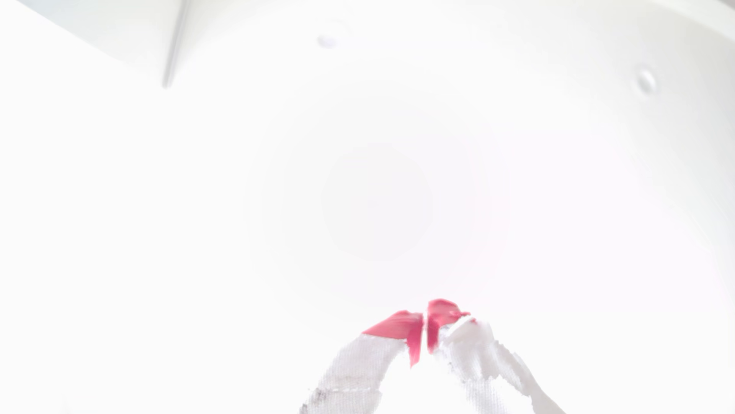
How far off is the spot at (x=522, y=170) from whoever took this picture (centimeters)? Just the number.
51

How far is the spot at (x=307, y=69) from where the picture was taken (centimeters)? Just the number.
51

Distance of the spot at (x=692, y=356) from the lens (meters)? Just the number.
0.50

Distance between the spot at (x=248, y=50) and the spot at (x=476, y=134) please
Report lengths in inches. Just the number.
11

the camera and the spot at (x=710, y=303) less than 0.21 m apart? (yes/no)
no

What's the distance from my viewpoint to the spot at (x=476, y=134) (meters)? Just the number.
0.50

